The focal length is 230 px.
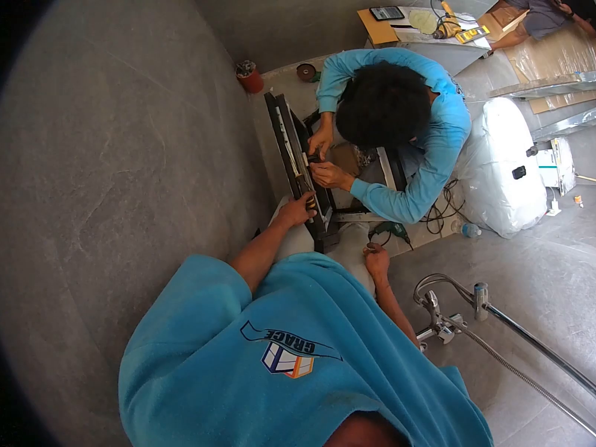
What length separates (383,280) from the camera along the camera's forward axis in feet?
1.744

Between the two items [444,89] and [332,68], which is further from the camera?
[332,68]

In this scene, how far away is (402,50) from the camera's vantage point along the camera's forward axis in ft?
1.575

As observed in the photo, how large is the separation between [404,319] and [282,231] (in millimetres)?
336

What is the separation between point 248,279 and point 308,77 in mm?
1155

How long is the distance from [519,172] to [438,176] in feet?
2.157

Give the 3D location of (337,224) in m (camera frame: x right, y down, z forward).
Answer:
(0.200, 0.007, 1.157)

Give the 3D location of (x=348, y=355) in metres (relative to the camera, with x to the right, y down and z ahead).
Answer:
(0.053, 0.150, 0.223)

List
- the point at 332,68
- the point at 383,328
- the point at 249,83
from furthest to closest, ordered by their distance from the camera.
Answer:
the point at 249,83 > the point at 332,68 > the point at 383,328

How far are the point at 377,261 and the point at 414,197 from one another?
0.225 meters

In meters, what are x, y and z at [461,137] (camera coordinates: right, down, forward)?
(0.444, -0.240, 0.479)

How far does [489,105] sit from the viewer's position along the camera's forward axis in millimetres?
674

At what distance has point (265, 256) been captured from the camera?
16.70 inches

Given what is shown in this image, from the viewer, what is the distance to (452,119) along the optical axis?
468mm

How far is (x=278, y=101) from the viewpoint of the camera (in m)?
0.674

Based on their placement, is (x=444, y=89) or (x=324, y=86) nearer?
(x=444, y=89)

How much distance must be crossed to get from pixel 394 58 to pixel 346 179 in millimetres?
411

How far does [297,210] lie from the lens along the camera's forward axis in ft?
1.920

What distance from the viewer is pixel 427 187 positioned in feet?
1.896

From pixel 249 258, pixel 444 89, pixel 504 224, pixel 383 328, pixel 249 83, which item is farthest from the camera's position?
pixel 249 83

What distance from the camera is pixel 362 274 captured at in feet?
1.823

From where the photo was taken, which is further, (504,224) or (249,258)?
(504,224)

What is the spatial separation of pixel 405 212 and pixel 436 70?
0.458 meters
